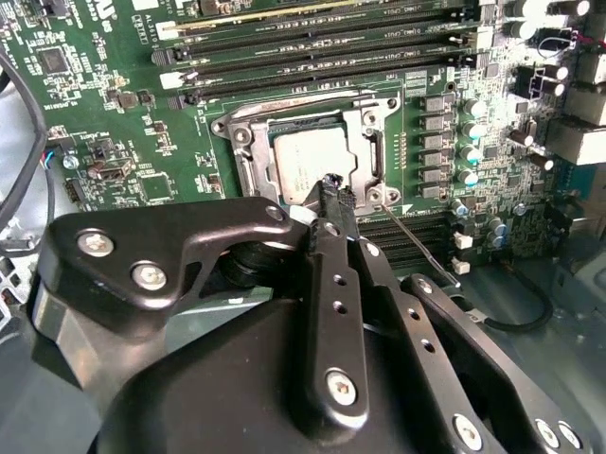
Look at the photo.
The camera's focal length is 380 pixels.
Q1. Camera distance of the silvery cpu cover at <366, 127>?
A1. 0.204 meters.

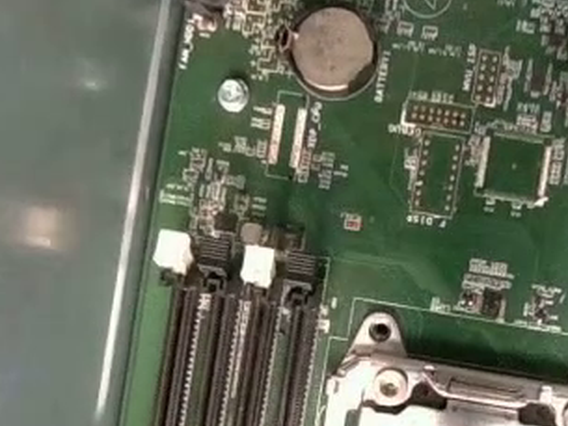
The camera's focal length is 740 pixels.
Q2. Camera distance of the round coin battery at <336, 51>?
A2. 0.181 meters.

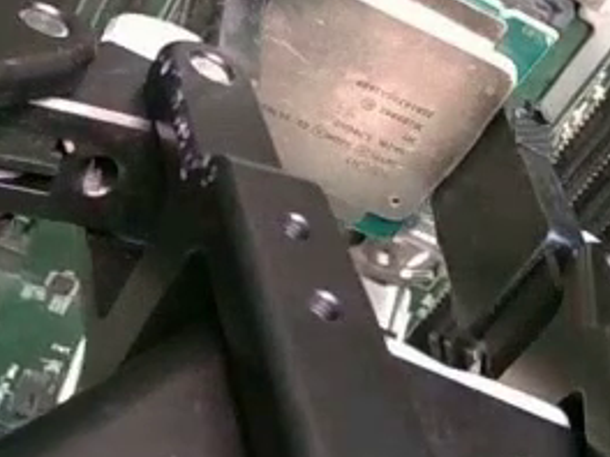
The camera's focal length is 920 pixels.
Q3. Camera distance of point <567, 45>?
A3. 0.172 meters.

